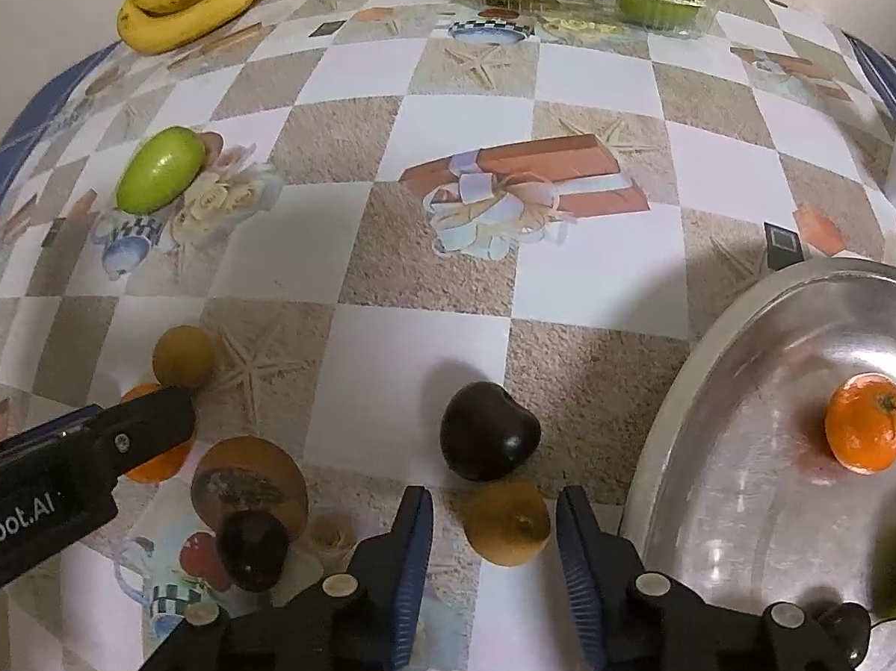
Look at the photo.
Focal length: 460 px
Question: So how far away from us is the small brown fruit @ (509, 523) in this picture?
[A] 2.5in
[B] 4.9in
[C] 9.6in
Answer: [B]

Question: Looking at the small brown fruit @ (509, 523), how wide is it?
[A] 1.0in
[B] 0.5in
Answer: [A]

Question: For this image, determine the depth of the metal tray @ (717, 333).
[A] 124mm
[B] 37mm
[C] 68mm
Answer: [A]

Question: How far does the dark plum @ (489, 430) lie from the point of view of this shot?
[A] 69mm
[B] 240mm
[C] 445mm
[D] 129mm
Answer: [D]

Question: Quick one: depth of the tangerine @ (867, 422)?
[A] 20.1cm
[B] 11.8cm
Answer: [B]

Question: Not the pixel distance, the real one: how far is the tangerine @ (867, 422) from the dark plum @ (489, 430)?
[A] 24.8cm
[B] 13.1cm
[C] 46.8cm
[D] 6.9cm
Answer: [B]

